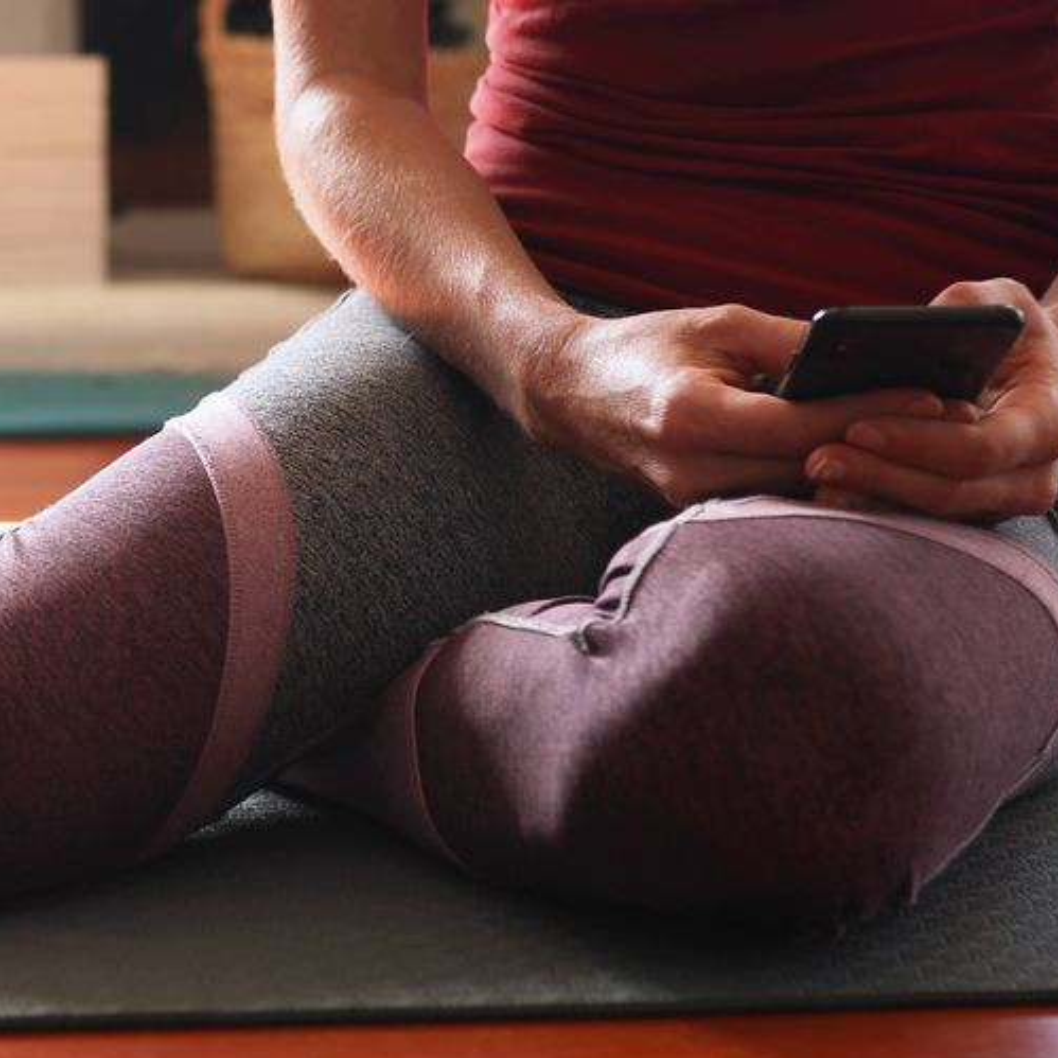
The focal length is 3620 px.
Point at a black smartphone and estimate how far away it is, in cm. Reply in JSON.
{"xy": [902, 350], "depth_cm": 189.3}
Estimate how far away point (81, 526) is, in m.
2.08
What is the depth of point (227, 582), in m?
2.05
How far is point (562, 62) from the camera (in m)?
2.27
